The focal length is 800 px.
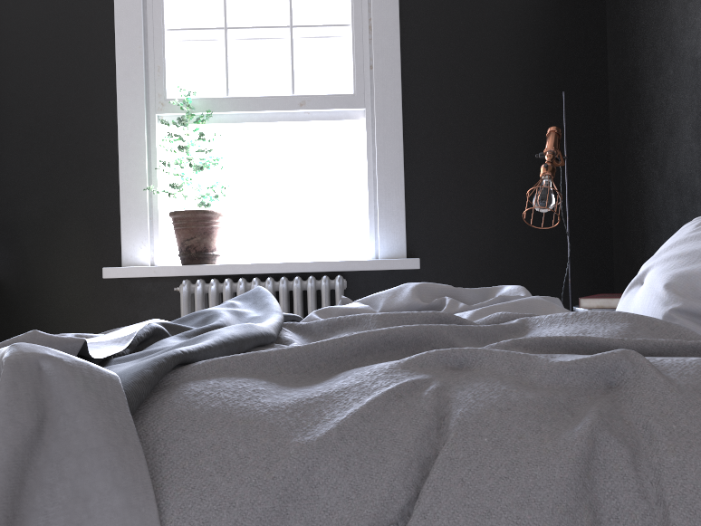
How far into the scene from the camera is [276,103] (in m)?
5.25

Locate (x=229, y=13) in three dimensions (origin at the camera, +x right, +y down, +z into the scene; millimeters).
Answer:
(-790, -1636, 5282)

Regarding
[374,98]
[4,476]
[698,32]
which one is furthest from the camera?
[374,98]

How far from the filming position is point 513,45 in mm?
5333

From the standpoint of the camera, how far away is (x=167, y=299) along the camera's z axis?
5.37 m

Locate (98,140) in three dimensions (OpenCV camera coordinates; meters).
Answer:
(-1.67, -0.81, 5.38)

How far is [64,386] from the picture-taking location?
1232 millimetres

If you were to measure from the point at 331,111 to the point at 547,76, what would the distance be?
146 cm

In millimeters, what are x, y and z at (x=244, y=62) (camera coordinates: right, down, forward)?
(-689, -1316, 5279)

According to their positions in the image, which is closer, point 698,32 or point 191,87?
point 698,32

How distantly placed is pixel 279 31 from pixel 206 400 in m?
4.29

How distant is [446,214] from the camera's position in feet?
17.5

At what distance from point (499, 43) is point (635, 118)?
1071mm

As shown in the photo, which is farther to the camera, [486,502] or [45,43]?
[45,43]

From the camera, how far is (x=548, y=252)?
5.33 m

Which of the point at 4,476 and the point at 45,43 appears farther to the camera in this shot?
the point at 45,43

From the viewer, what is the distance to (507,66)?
17.5 feet

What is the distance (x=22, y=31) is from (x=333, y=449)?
501 centimetres

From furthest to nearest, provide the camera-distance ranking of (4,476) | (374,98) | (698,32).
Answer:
(374,98)
(698,32)
(4,476)

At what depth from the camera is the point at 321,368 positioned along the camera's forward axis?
1.65m

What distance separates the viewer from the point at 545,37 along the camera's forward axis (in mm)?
5330

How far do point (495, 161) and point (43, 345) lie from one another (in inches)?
168

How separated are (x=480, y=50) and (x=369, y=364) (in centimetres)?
407
